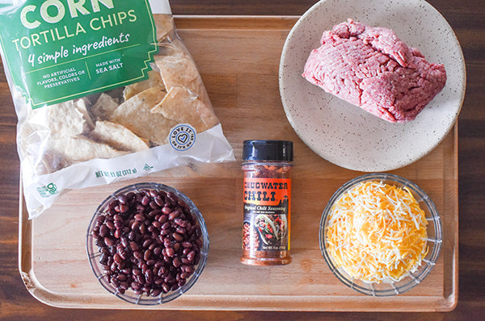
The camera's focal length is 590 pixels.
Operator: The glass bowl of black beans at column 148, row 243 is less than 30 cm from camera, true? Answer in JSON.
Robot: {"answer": false}
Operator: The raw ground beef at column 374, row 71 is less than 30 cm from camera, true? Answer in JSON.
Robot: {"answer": false}
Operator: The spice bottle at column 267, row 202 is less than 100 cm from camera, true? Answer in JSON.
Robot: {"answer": true}
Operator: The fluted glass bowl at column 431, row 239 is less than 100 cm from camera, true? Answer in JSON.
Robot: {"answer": true}
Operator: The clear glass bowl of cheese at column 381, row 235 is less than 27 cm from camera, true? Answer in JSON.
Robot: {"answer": false}
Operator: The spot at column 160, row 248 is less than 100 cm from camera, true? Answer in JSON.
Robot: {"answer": true}
